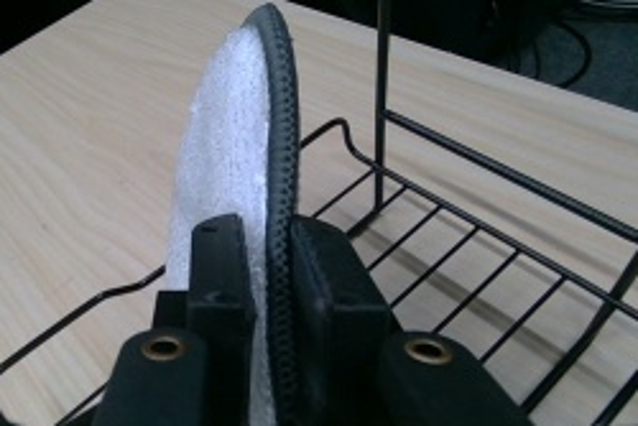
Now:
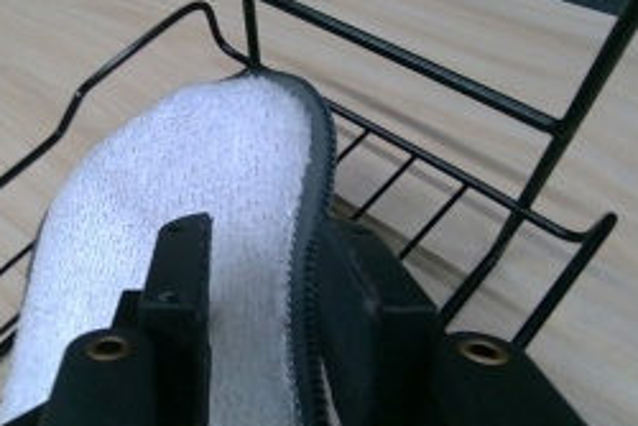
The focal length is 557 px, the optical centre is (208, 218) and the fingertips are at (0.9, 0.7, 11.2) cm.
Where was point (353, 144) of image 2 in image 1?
[465, 238]
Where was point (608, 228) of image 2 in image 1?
out of view
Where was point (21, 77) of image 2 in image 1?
[169, 162]
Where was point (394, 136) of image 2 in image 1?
[500, 233]
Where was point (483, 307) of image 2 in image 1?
[579, 380]
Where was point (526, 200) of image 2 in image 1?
[618, 293]
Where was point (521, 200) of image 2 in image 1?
[613, 292]
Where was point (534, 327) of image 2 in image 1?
[623, 400]
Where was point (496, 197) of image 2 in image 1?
[590, 289]
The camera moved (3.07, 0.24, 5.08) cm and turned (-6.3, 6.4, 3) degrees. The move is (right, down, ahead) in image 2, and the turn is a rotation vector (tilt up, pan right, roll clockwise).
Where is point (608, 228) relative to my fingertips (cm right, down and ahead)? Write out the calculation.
Same point in image 1: out of view, so can't triangulate
Depth by eye ≈ 12.9 cm
Right of the camera = (x - centre x) × depth / focal length = (608 - 208) × 12.9 / 557 = 9.3 cm
Down from the camera = (y - centre y) × depth / focal length = (228 - 218) × 12.9 / 557 = 0.2 cm
From the fingertips = (right, down, depth) - fingertips = (9.3, 0.2, 12.9) - (0.9, 0.7, 11.2) = (8.4, -0.5, 1.7) cm
Between the fingers? no
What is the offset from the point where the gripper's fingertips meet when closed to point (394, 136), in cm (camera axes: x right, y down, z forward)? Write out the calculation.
Same point in image 1: (500, 233)
Lens distortion: small, but there's too little parallax to triangulate reliably
Depth by eye ≈ 17.2 cm
Right of the camera = (x - centre x) × depth / focal length = (394 - 208) × 17.2 / 557 = 5.7 cm
Down from the camera = (y - centre y) × depth / focal length = (136 - 218) × 17.2 / 557 = -2.5 cm
From the fingertips = (right, down, depth) - fingertips = (5.7, -2.5, 17.2) - (0.9, 0.7, 11.2) = (4.8, -3.2, 6.0) cm
Between the fingers? no
